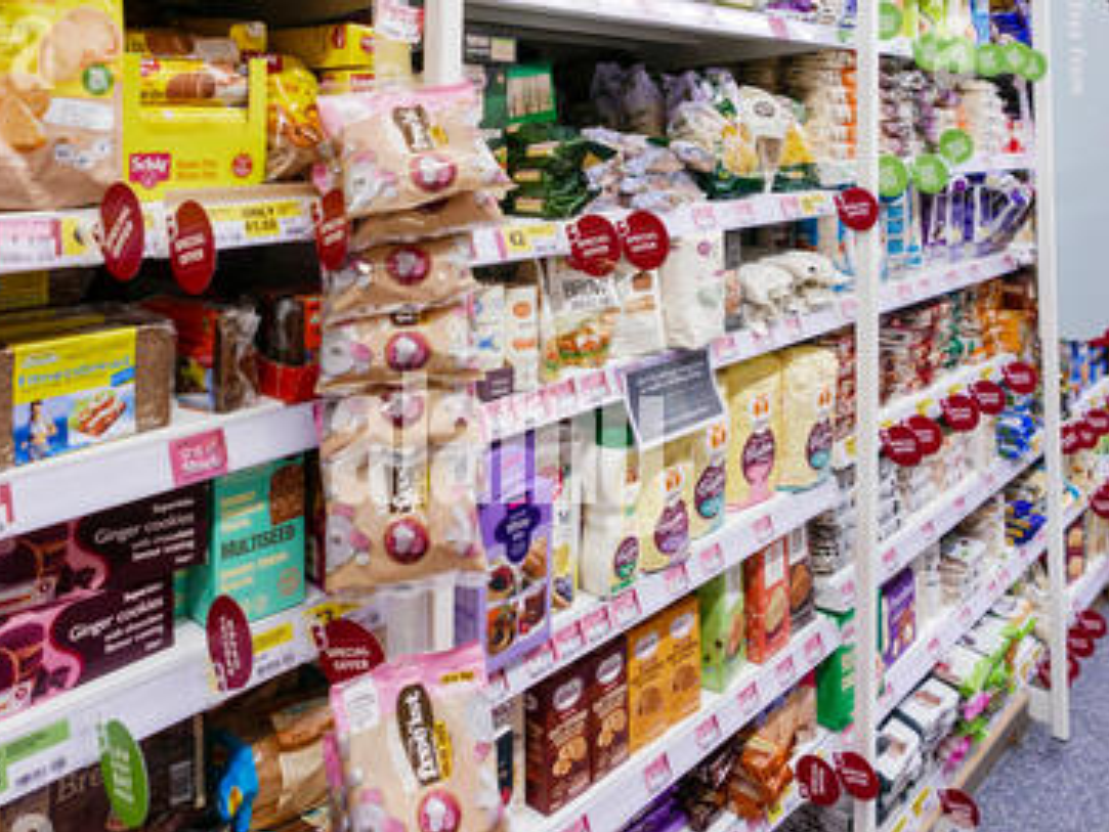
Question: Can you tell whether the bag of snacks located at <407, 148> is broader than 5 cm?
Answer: yes

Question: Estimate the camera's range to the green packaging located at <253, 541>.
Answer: approximately 107.6 cm

